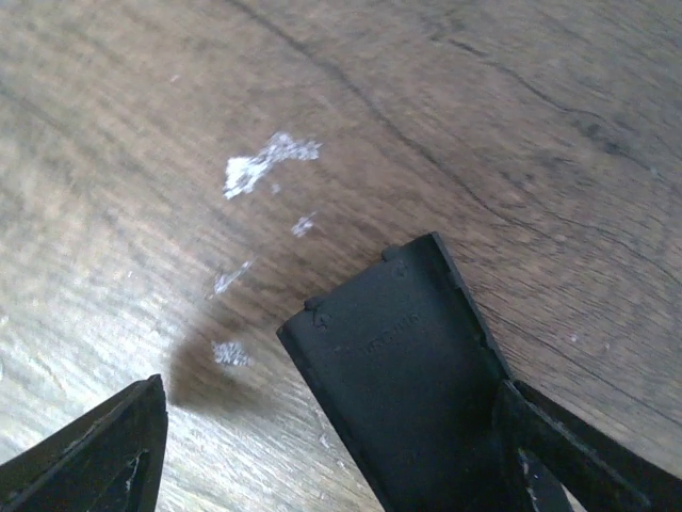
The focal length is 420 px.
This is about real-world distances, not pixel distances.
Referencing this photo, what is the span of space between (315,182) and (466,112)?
1.40 inches

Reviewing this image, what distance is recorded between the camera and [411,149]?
0.091m

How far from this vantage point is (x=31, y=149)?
0.318 feet

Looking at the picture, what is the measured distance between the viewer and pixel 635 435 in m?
0.098

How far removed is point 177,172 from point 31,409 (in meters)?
0.075

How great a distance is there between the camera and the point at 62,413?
10.8 centimetres

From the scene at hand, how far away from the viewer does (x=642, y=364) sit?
0.311 ft

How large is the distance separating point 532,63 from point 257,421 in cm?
10.4

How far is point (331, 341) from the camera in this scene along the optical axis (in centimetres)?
9.0

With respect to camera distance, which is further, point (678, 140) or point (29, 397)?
point (29, 397)

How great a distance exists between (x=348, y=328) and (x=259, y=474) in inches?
1.96

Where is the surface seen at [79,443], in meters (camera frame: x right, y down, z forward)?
(-0.041, 0.030, 0.065)

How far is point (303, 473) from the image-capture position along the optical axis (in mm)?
106

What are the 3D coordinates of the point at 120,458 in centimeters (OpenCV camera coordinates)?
(-4.0, 3.7, 7.6)

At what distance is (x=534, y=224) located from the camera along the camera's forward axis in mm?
91

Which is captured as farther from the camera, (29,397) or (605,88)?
(29,397)

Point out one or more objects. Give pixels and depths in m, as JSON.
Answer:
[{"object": "flat black panel", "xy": [400, 363], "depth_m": 0.090}]
